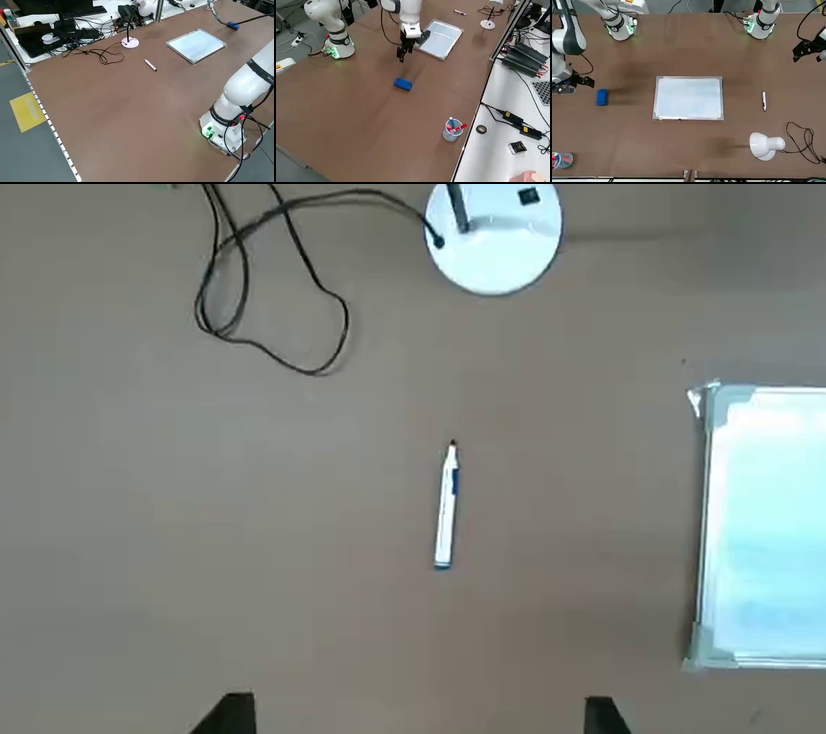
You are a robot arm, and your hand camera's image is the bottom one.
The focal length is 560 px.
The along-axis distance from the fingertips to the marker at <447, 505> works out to 44.3 cm.
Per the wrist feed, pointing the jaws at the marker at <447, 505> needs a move up.
